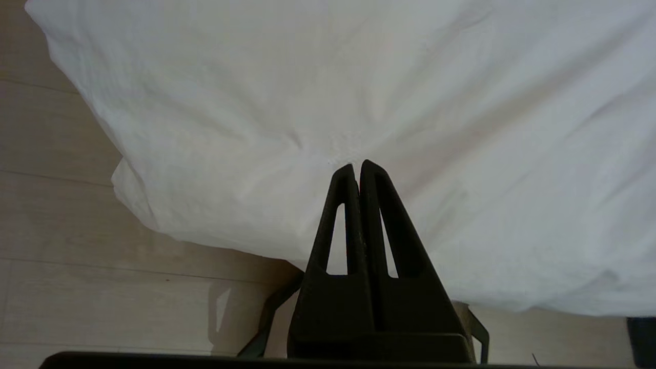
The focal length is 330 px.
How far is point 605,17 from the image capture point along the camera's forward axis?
28.8cm

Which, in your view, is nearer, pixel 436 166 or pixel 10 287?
pixel 436 166

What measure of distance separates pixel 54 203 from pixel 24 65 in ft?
0.991

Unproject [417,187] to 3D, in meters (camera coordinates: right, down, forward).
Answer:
(0.073, -0.002, 0.285)

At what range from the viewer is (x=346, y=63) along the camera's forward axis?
9.61 inches

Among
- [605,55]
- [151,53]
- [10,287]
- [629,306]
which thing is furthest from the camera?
[10,287]

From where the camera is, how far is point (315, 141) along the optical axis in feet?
0.833

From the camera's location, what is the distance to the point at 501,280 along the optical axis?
0.371 m

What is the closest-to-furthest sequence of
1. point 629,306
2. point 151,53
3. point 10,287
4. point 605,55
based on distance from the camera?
1. point 151,53
2. point 605,55
3. point 629,306
4. point 10,287

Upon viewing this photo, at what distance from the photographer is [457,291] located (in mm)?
371

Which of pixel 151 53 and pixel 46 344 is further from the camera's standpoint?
pixel 46 344

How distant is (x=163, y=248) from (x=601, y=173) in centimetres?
87.7

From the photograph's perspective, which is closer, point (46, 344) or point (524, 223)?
point (524, 223)

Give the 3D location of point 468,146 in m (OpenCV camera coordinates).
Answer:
(0.116, -0.037, 0.285)

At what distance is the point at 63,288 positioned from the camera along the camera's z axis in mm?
801

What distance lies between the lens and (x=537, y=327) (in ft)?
3.588

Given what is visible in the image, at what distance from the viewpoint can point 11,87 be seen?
689mm

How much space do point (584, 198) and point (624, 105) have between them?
3.82 inches

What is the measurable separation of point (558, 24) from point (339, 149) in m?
0.209

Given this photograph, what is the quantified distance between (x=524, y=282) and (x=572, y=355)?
1099 mm

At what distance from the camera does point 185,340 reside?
879 millimetres

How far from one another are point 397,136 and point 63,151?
817 millimetres

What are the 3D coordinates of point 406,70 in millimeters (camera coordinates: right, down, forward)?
(54, -89, 247)
